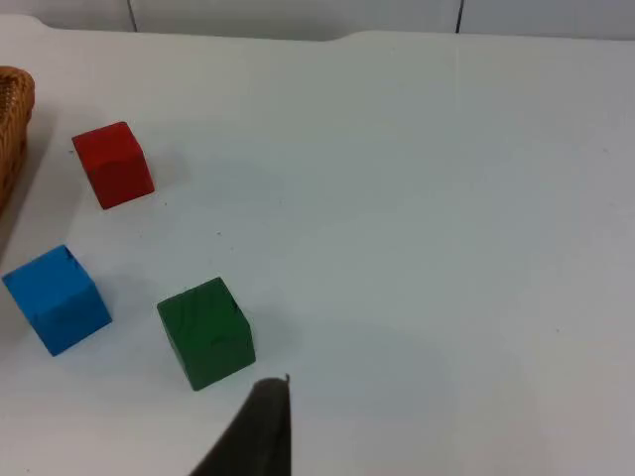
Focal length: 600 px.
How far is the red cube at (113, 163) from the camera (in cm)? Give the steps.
Actual size: about 6.6 cm
Edges: (101, 128), (127, 200)
Size in the image = sqrt((127 - 101)^2 + (200 - 128)^2) = 77 px
Depth = focal length * actual size / size in the image = 600 * 6.6 / 77 = 51.4 cm
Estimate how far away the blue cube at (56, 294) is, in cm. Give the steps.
Actual size: about 6.6 cm
Edges: (35, 260), (83, 338)
Size in the image = sqrt((83 - 35)^2 + (338 - 260)^2) = 92 px
Depth = focal length * actual size / size in the image = 600 * 6.6 / 92 = 43.0 cm
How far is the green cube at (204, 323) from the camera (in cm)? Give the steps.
Actual size: about 6.6 cm
Edges: (188, 290), (229, 374)
Size in the image = sqrt((229 - 188)^2 + (374 - 290)^2) = 93 px
Depth = focal length * actual size / size in the image = 600 * 6.6 / 93 = 42.6 cm
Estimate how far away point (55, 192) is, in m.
0.556
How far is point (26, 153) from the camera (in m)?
0.579
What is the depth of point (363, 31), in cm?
73.0
